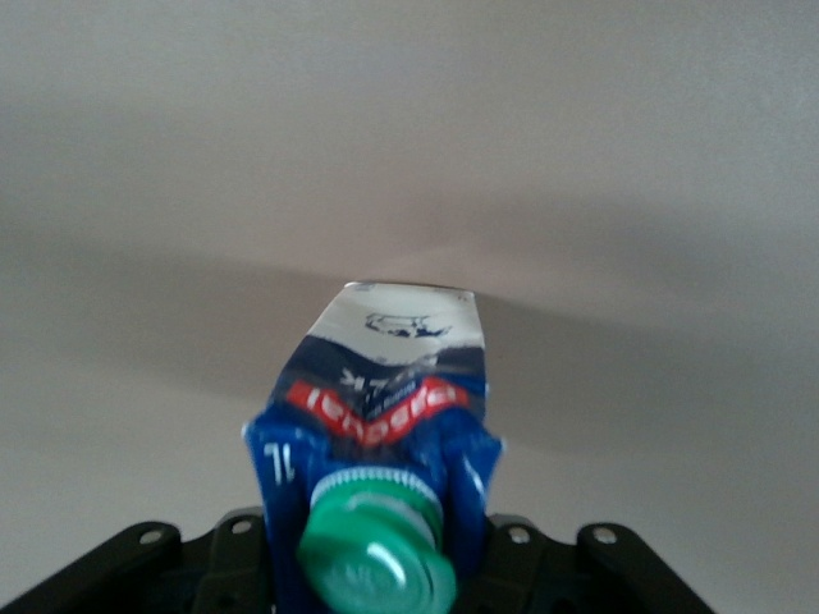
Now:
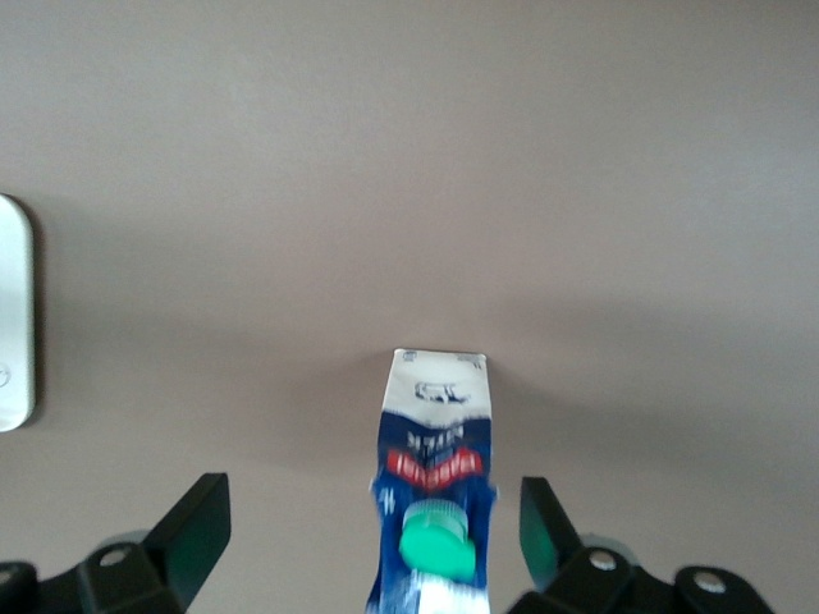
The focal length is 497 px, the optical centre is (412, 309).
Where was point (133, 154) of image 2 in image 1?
out of view
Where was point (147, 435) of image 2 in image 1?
[9, 398]
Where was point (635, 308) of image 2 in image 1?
[698, 228]
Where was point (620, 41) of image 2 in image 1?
out of view
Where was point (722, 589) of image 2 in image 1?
on the gripper
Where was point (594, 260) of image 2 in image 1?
[646, 152]
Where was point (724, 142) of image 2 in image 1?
out of view
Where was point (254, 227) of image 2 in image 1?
[117, 92]
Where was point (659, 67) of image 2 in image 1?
out of view
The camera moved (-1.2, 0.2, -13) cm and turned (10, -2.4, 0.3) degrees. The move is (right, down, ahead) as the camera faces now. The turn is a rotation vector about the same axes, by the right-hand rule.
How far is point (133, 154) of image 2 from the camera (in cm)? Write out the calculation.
Match in image 1: out of view, so can't triangulate
Depth by eye: about 40.2 cm
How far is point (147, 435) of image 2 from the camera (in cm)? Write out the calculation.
Match in image 1: (9, 398)
Lens distortion: small
With the camera's turn undone = (9, 398) rotated by (-10, 2.4, -0.3) degrees = (25, 489)
Shift in x = 25 - 147 = -122 px
Pixels from centre = 25 - 412 = -387 px
Depth = (focal length * move right - pixels from centre * move ahead) / shift = (497 * (-1.2) - (-387) * (-13)) / (-122) = (-596.4 - 5031) / (-122) = -5627.4 / (-122) = 46.1 cm
